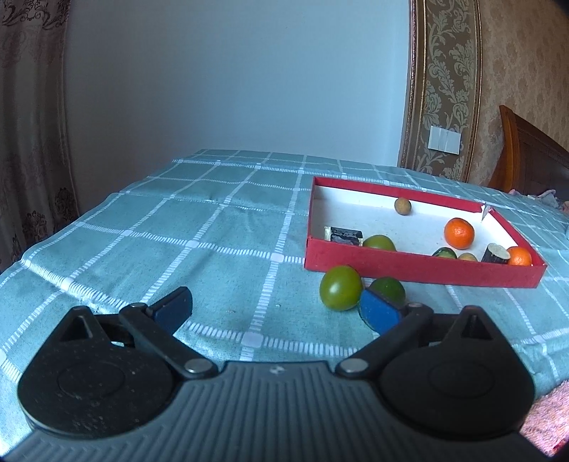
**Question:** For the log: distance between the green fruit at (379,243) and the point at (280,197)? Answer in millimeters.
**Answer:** approx 205 millimeters

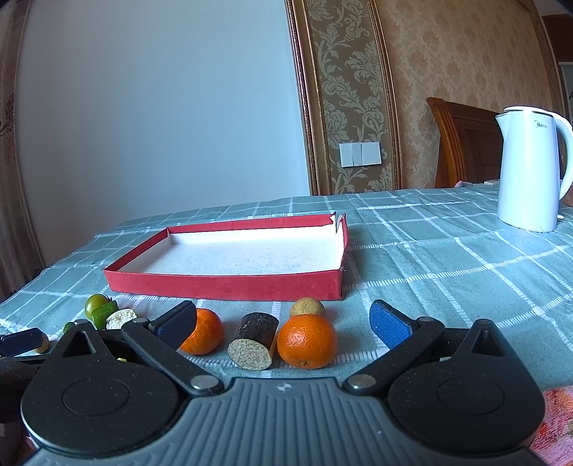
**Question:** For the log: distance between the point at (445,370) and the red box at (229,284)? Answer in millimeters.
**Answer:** approx 236 millimeters

